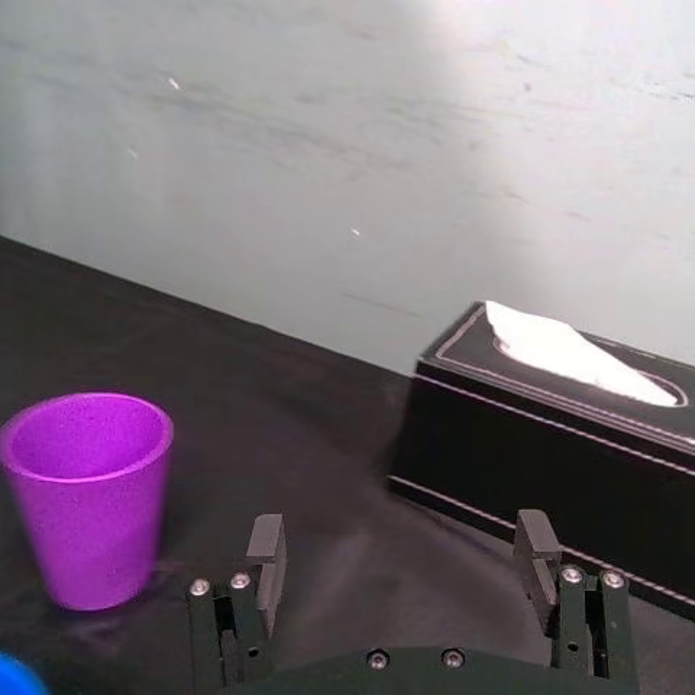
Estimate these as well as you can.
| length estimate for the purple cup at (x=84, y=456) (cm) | 9.5 |
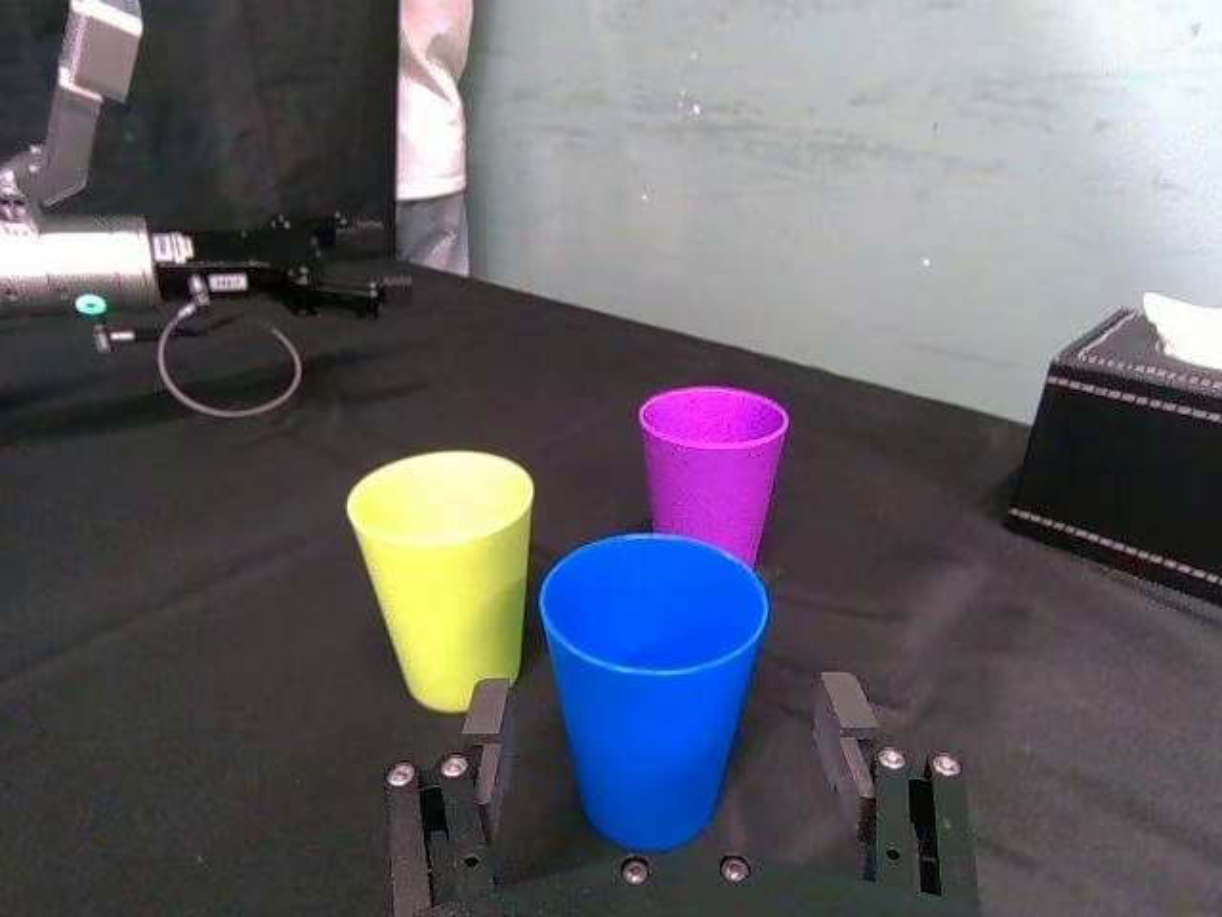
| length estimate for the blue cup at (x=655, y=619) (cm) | 9.3 |
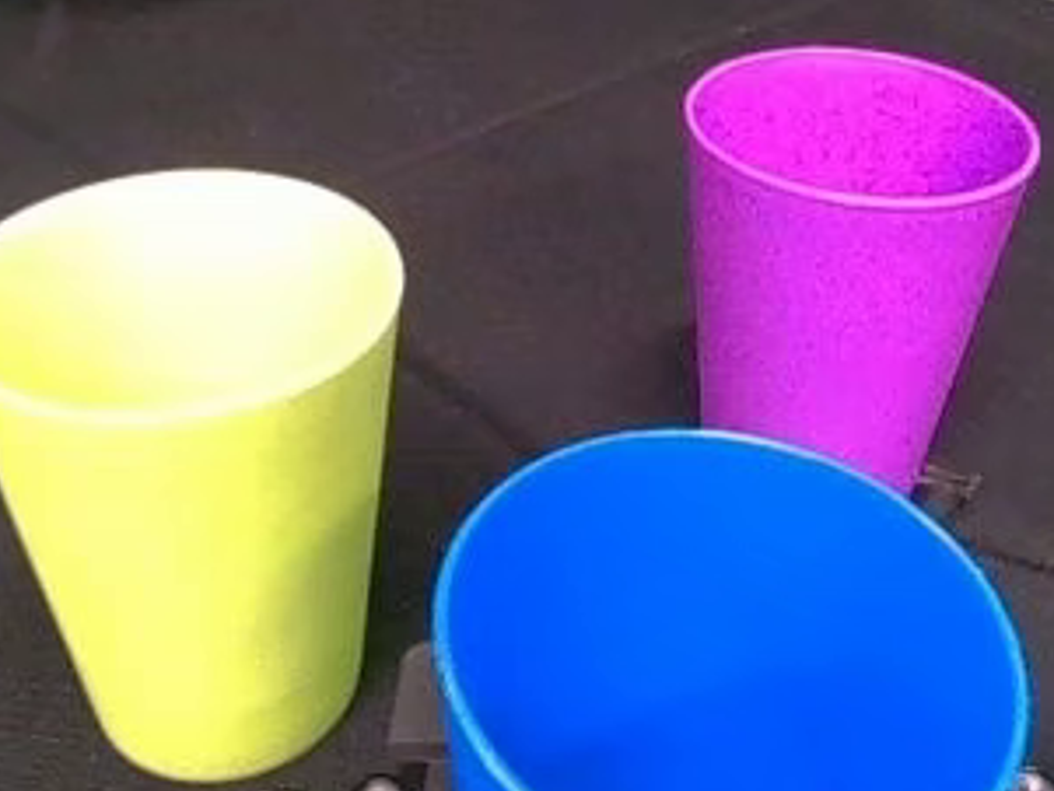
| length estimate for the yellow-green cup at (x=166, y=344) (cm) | 9.1 |
